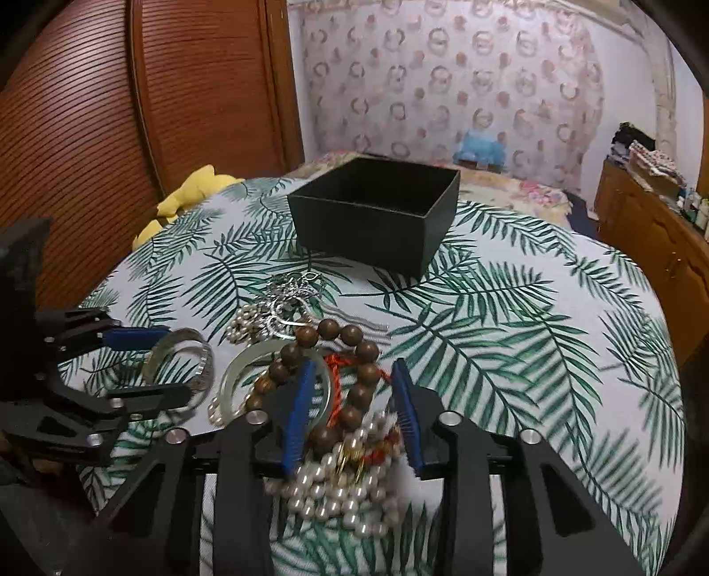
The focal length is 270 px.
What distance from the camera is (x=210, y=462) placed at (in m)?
0.06

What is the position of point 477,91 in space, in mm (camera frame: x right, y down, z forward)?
(873, -1464, 1352)

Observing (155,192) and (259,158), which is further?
(259,158)

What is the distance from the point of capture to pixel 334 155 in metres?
1.39

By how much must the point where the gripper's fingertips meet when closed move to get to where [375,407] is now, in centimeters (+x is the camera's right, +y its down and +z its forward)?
(1.2, 2.4, 1.6)

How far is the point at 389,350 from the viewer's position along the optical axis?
172 mm

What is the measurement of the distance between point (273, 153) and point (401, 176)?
122.9 centimetres

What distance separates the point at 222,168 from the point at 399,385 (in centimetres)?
122.3

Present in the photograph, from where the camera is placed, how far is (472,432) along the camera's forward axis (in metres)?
0.07

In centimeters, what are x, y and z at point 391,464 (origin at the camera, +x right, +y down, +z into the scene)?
(2.0, 8.4, 12.1)

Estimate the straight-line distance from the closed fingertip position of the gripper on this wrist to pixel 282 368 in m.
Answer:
0.05

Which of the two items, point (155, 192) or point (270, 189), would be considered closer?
point (270, 189)

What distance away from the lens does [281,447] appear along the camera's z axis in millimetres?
68

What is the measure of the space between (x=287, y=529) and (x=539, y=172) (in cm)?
221.3

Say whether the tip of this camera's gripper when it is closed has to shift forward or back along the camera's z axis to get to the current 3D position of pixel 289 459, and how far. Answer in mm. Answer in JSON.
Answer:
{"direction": "back", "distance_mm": 63}

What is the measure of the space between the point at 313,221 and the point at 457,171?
159 mm

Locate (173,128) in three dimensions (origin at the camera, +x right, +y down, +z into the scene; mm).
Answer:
(-659, -629, 696)

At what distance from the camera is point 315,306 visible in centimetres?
20.8

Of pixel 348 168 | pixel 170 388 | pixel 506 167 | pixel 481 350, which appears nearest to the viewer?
pixel 170 388

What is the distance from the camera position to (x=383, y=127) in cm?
183.4

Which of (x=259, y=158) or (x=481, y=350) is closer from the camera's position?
(x=481, y=350)

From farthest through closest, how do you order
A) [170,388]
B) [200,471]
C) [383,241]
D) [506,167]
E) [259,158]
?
[506,167]
[259,158]
[383,241]
[170,388]
[200,471]

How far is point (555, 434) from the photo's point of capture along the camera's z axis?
0.369 ft

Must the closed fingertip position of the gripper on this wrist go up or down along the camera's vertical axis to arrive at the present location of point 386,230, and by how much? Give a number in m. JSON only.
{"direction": "up", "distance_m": 0.088}

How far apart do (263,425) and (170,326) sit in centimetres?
19.0

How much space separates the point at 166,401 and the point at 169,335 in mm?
64

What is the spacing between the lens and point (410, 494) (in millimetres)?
108
